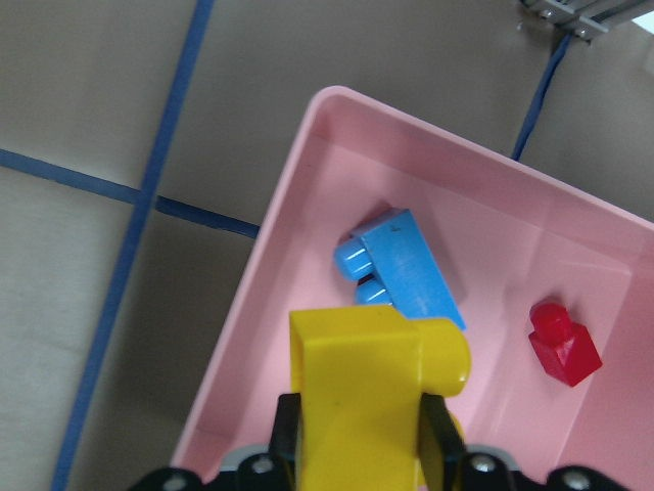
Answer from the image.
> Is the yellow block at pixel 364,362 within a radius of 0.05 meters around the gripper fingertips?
yes
